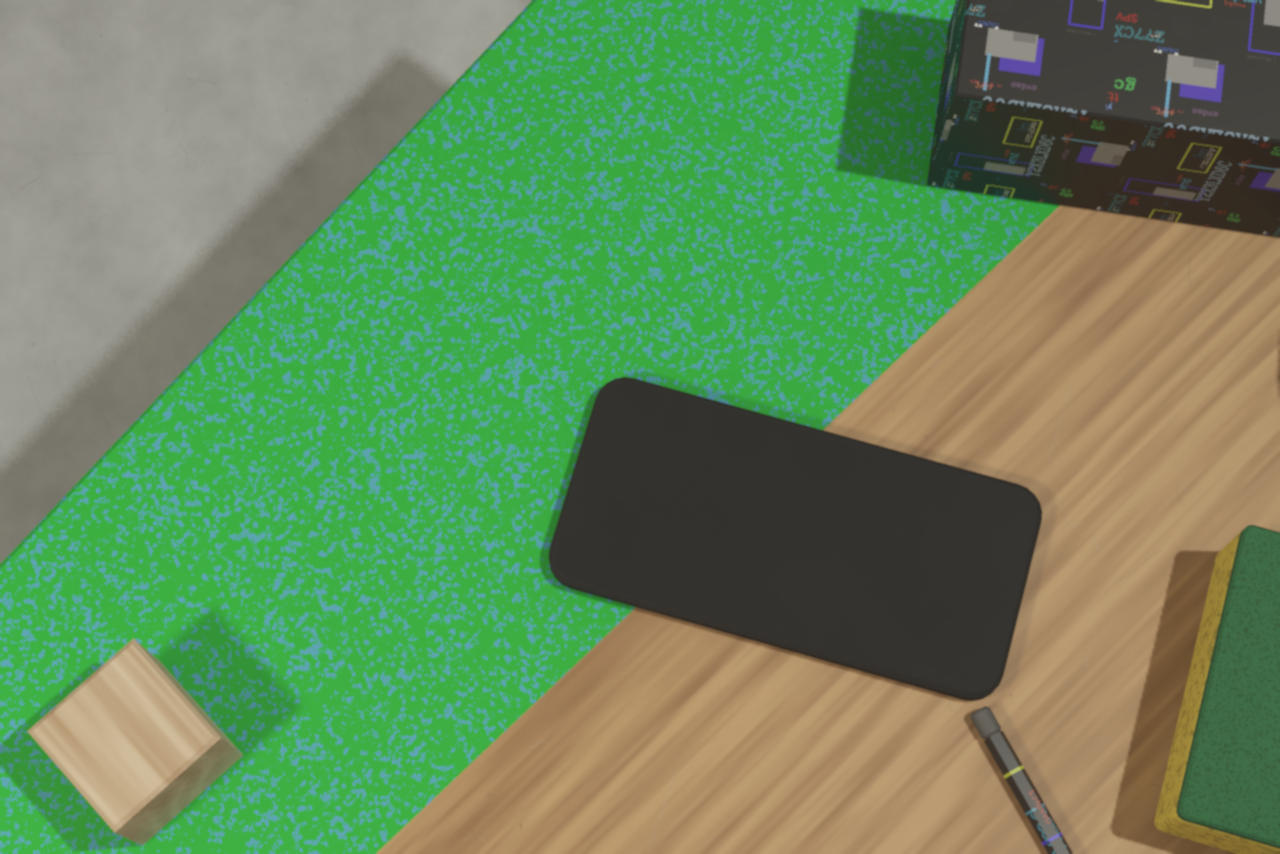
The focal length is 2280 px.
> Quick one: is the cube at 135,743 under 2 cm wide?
No.
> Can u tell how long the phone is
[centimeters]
15.3
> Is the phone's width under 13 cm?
Yes.
